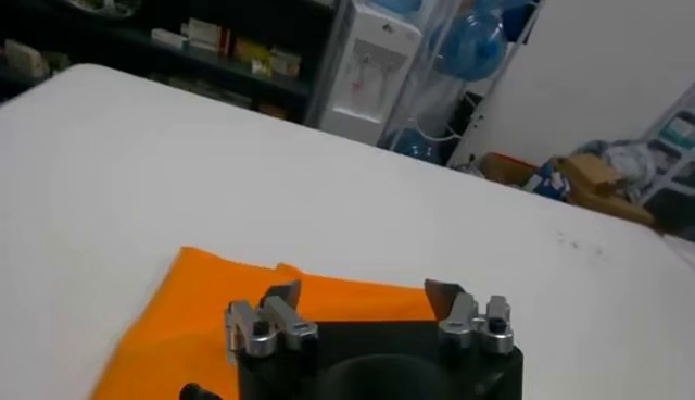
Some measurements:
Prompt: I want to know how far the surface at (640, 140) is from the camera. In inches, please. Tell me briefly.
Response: The surface at (640, 140) has a depth from the camera of 89.8 in.

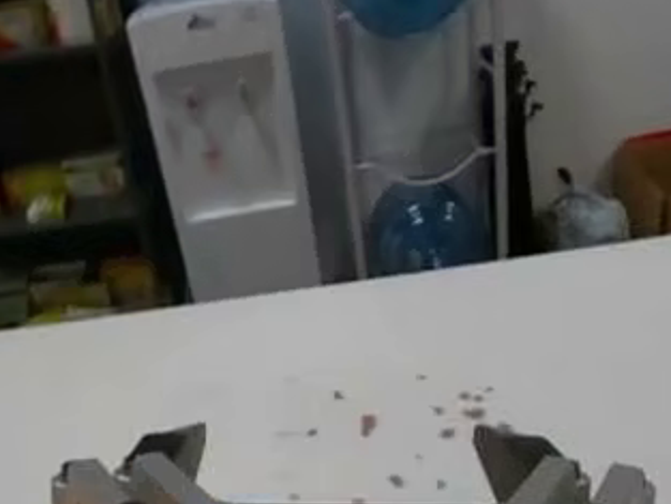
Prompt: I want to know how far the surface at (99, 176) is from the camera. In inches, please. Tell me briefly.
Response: The surface at (99, 176) has a depth from the camera of 68.1 in.

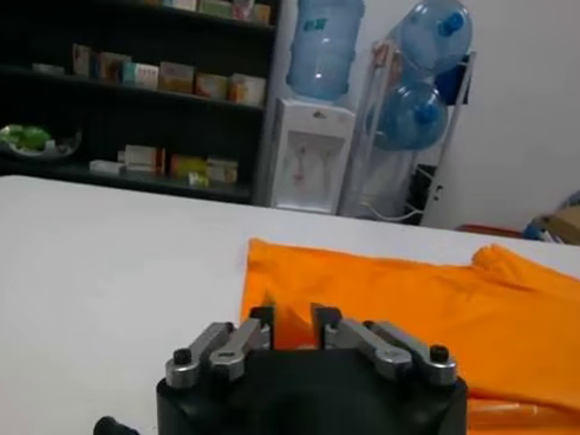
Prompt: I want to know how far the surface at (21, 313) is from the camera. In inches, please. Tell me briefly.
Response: The surface at (21, 313) has a depth from the camera of 12.1 in.

